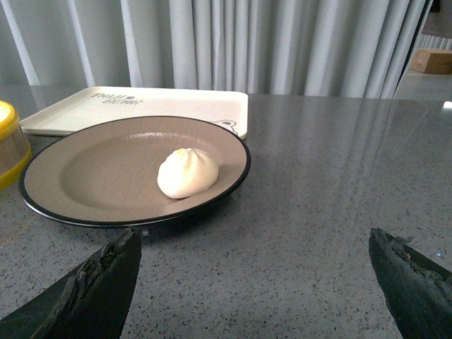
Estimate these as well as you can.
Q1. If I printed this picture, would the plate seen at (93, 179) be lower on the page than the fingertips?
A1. No.

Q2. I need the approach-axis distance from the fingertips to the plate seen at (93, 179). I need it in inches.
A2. 7.1 inches from the fingertips.

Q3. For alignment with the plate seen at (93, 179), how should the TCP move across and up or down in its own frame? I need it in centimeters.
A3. You'd move 15.1 centimeters to the left and 8.7 centimeters down.

